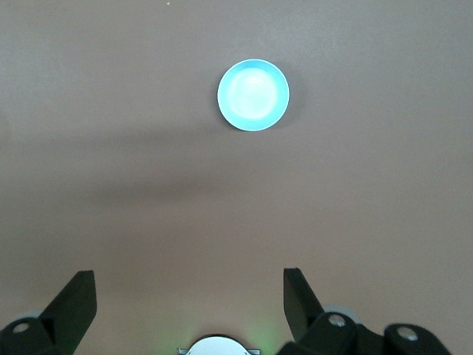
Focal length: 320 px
The blue bowl width in inches? A rough figure will do. Write numbers in words. Five inches
Tell me the distance from the camera to the blue bowl. Give it in inches. A rough figure will do. Write numbers in words. Twenty-two inches
